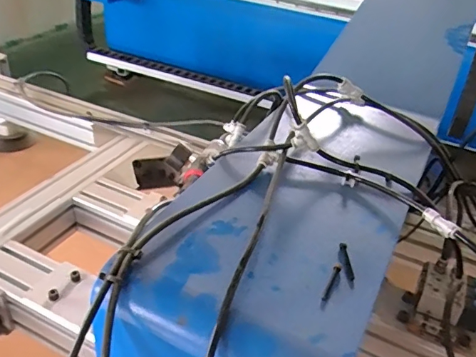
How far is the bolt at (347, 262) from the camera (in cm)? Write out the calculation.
Opposite edges: (342, 242), (351, 281)
Physical span ≈ 4.1 cm
Span in the image = √((351 − 342)² + (281 − 242)²) = 40 px
Focal length ≈ 470 px
Depth = focal length × physical span / span in the image = 470 × 4.1 / 40 = 48.2 cm
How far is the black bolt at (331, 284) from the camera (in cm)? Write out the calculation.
Opposite edges: (339, 263), (322, 301)
Physical span ≈ 4.0 cm
Span in the image = √((339 − 322)² + (301 − 263)²) = 42 px
Depth = focal length × physical span / span in the image = 470 × 4.0 / 42 = 44.8 cm
